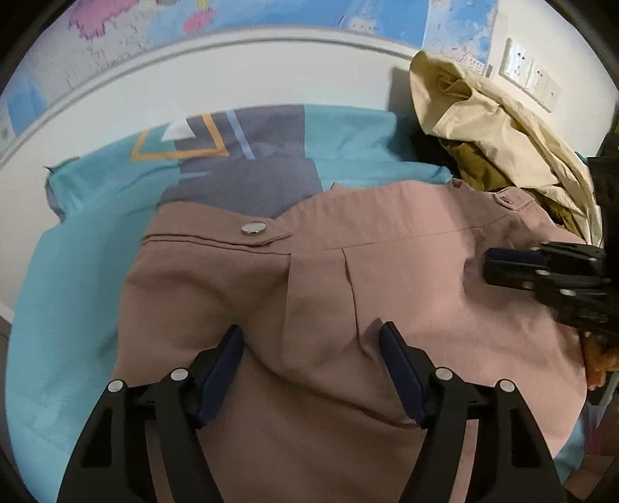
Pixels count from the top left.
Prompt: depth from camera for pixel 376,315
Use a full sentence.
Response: In this image, the depth of pixel 376,315 is roughly 107mm.

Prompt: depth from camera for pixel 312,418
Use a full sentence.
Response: In this image, the depth of pixel 312,418 is roughly 87mm.

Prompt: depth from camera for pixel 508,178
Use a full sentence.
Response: In this image, the depth of pixel 508,178 is roughly 199mm.

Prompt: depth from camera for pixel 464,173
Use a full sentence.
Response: In this image, the depth of pixel 464,173 is roughly 233mm.

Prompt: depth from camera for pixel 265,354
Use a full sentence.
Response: In this image, the depth of pixel 265,354 is roughly 99mm.

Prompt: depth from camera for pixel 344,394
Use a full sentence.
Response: In this image, the depth of pixel 344,394 is roughly 89mm.

